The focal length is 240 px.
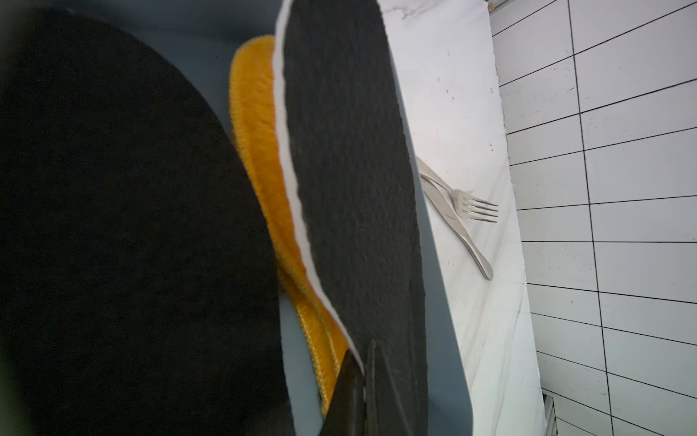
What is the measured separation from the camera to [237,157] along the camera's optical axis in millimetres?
82

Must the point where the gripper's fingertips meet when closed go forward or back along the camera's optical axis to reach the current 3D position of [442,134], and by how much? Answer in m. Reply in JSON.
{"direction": "forward", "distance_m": 0.159}

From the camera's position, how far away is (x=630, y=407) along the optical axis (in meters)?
0.42

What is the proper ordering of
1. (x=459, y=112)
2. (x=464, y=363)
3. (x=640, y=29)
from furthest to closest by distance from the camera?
(x=640, y=29)
(x=459, y=112)
(x=464, y=363)

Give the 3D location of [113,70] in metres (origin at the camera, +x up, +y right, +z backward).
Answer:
(0.037, -0.065, -0.065)

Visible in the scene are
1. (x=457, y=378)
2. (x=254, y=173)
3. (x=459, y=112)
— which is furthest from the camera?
(x=459, y=112)

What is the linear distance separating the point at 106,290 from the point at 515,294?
46.3 centimetres

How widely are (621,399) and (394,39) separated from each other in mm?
657

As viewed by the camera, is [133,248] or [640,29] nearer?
[133,248]

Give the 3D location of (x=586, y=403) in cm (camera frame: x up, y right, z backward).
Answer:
(-33.4, 43.9, -46.9)

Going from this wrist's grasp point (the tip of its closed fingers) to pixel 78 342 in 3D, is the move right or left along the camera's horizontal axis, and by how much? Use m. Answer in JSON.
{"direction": "left", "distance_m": 0.067}

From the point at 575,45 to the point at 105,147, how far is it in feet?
1.84

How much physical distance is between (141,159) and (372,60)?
0.08m

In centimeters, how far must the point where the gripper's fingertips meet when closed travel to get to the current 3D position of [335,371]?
2.3

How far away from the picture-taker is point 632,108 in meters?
0.35

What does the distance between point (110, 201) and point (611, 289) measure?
0.61 meters

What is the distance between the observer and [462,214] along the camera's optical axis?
0.891 ft

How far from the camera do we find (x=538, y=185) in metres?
0.45

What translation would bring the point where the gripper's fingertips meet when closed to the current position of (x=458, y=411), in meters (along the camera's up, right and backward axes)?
(-0.077, 0.071, -0.077)

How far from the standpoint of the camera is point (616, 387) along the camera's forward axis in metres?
0.43

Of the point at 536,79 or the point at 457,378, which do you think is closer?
the point at 457,378

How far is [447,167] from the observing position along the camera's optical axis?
257mm

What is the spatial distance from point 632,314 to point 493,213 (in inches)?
12.05

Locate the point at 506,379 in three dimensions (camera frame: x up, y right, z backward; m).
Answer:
(-0.210, 0.207, -0.341)

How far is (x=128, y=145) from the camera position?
0.07 meters

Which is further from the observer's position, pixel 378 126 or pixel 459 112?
pixel 459 112

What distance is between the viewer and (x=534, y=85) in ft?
1.38
